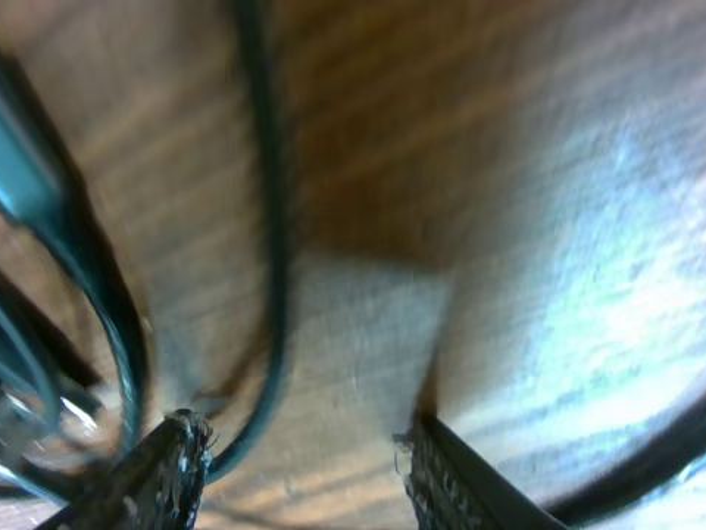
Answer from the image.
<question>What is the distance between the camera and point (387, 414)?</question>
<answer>9.6 centimeters</answer>
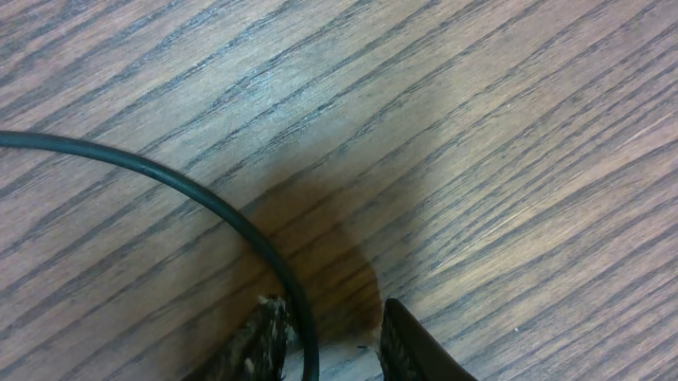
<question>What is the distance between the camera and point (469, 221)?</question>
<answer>10.3 centimeters</answer>
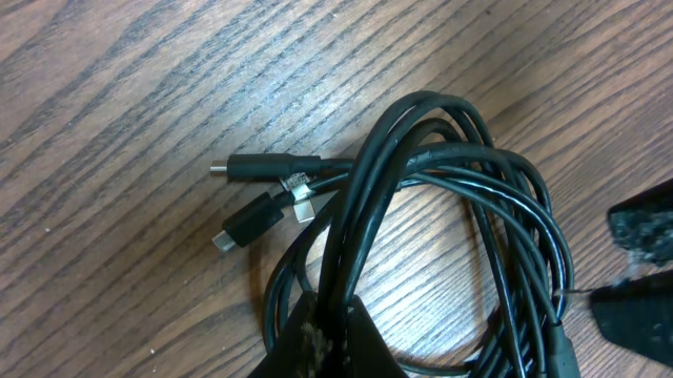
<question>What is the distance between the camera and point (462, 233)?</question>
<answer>15.8 centimeters</answer>
